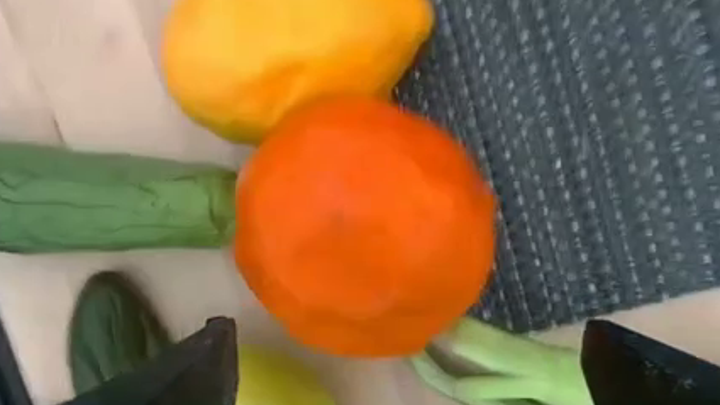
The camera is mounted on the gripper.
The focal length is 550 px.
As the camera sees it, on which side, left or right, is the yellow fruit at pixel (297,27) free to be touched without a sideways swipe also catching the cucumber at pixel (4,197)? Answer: Right.
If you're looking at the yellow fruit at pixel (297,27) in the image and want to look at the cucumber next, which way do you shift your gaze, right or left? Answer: Left.
